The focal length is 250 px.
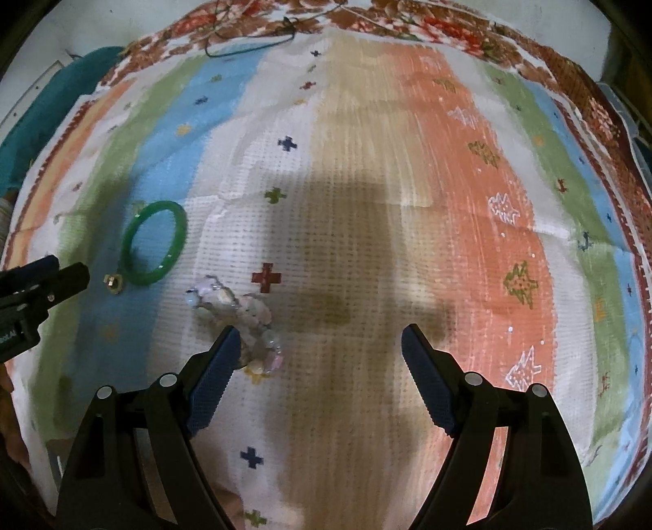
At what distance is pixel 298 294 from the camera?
15.2cm

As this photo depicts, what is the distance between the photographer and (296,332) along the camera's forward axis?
14.4cm

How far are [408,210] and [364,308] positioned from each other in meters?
0.078

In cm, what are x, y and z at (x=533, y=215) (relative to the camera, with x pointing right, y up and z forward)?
(20.0, 4.9, 17.5)

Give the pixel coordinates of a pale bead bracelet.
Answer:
(241, 314)

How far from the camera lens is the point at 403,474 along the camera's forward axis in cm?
11.0

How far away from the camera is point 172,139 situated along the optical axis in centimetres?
21.9

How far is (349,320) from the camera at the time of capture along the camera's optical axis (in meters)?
0.146

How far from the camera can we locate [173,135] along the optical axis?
22.3 centimetres

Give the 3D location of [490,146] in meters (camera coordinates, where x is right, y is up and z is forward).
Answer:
(0.181, 0.132, 0.207)

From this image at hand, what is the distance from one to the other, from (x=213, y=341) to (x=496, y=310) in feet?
0.632

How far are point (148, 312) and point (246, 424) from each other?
10.8 cm

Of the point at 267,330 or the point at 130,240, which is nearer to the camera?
the point at 267,330

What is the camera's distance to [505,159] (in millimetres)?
201

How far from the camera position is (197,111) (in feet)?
0.774

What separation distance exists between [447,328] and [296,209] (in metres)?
0.129

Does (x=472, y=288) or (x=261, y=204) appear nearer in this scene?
(x=472, y=288)
